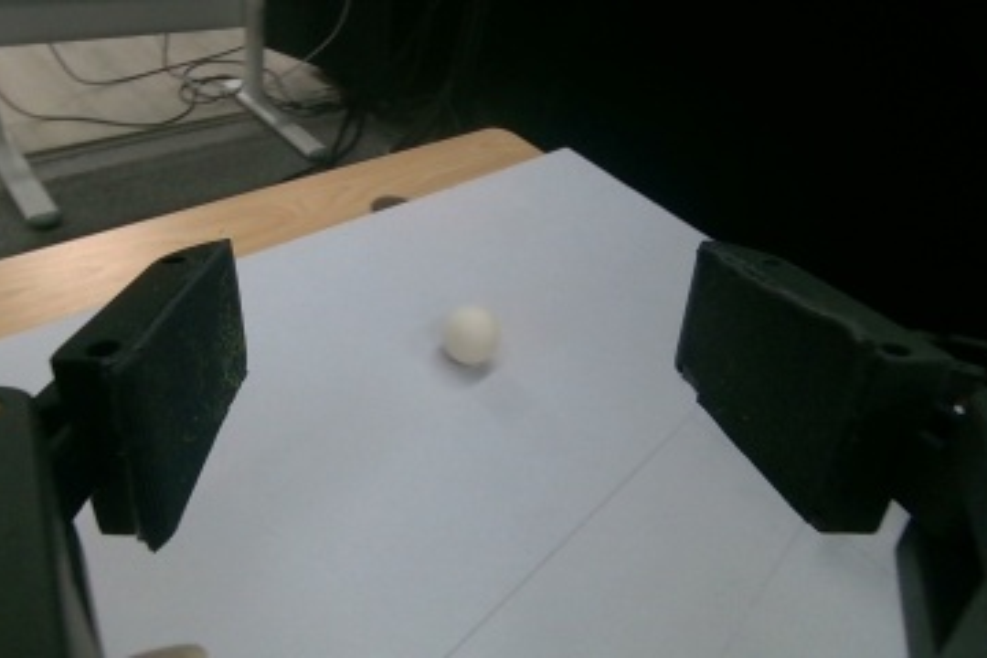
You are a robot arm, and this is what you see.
- To pick up the white ball at (470,322), how wide is it across?
- 3.7 cm
- Estimate how far from the lens the white ball at (470,322) is.
- 39.6 cm
